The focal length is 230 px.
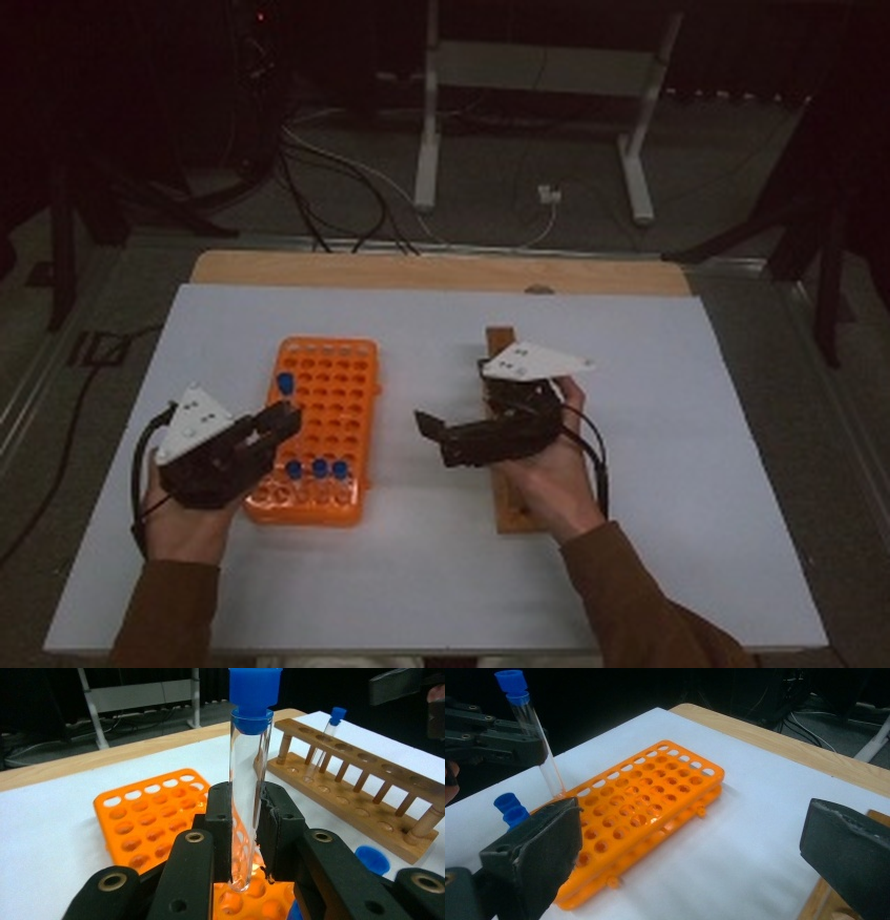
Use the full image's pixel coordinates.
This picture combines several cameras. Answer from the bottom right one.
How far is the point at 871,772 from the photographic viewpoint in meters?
0.363

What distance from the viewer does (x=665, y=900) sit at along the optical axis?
233 mm

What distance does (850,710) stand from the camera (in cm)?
133.4

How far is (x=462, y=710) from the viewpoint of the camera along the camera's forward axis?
0.193 m

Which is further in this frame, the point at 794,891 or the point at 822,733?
the point at 822,733

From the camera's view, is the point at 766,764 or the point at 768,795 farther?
the point at 766,764

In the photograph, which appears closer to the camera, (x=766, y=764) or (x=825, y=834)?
(x=825, y=834)

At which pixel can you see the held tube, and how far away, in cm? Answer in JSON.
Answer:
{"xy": [543, 751], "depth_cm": 18.2}

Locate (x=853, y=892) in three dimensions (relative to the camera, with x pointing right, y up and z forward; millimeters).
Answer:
(54, -29, 66)

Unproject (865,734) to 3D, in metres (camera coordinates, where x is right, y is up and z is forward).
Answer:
(1.291, 0.384, 1.474)

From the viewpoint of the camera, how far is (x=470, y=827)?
33.0 cm

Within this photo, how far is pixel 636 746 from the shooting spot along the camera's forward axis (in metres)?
0.446

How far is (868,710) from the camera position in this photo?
5.440 ft

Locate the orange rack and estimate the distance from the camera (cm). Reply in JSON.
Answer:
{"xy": [655, 798], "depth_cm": 27.0}

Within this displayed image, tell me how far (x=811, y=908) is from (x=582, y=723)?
3.686 feet

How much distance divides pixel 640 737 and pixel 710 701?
1.212 metres

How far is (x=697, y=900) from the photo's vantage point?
0.230 metres

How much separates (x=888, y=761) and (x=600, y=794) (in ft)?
5.440

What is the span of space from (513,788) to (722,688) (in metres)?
1.370
